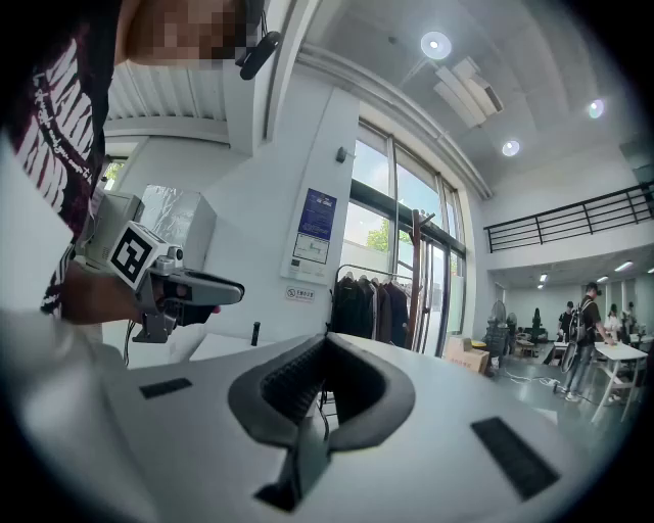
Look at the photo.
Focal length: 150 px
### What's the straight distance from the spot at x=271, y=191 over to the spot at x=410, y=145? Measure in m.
About 3.327 m

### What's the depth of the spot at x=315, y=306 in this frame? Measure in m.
About 1.267 m

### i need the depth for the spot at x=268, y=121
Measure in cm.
About 108.2 cm

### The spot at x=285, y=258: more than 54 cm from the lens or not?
Yep

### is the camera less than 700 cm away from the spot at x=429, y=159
Yep

